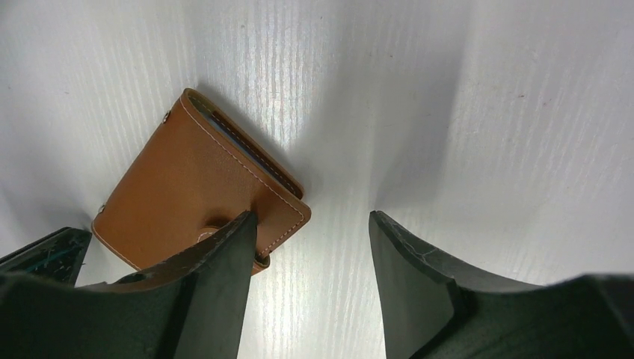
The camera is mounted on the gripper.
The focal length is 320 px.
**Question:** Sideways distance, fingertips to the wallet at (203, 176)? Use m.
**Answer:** 0.050 to the left

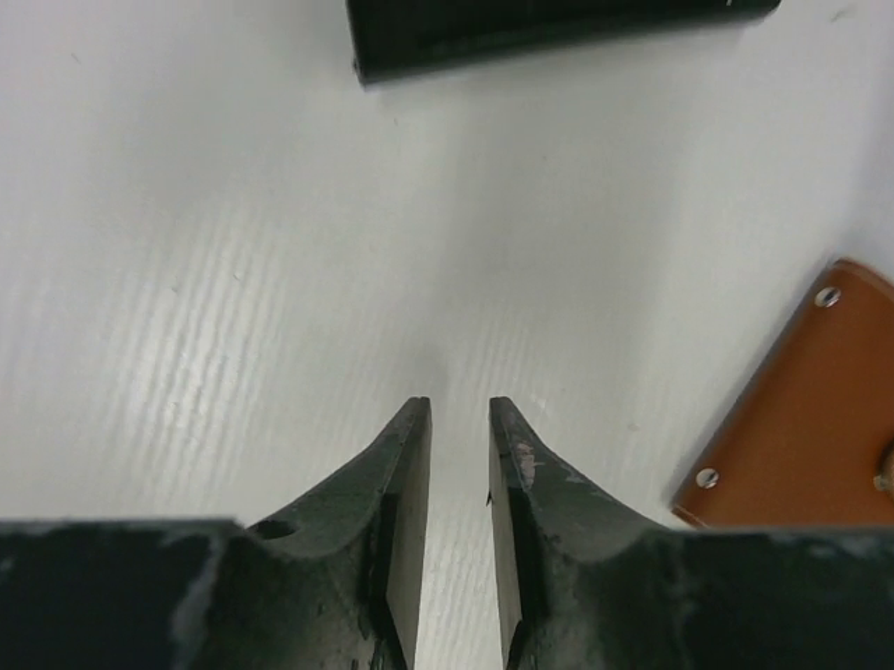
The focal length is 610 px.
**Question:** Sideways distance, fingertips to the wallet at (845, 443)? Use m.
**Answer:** 0.126 to the right

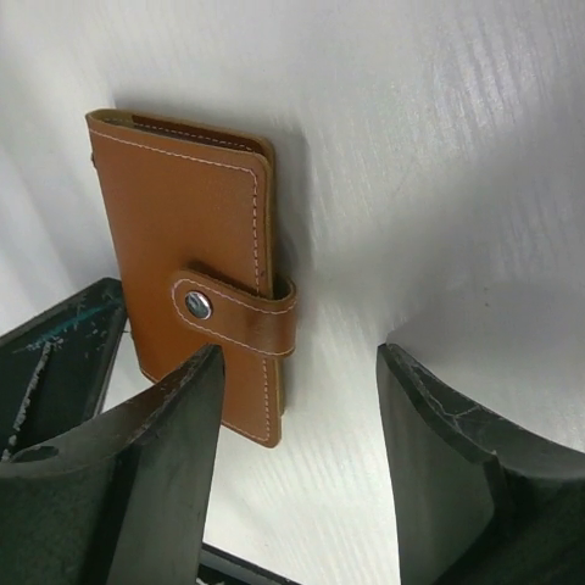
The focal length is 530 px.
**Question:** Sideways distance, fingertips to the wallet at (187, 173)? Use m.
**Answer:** 0.031 to the left

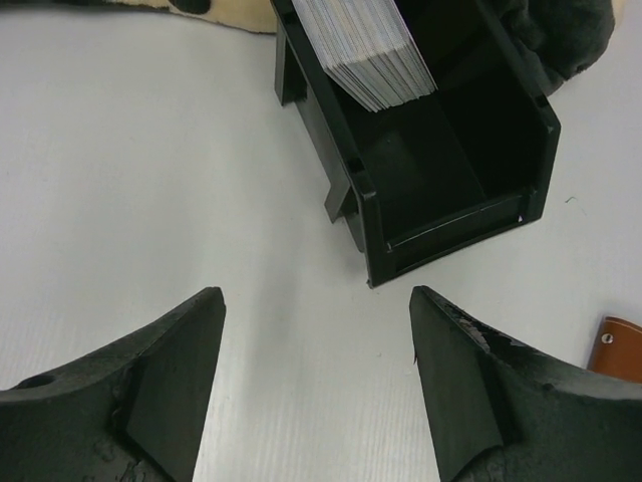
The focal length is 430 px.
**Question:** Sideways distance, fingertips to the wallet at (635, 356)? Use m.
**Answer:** 0.201 to the right

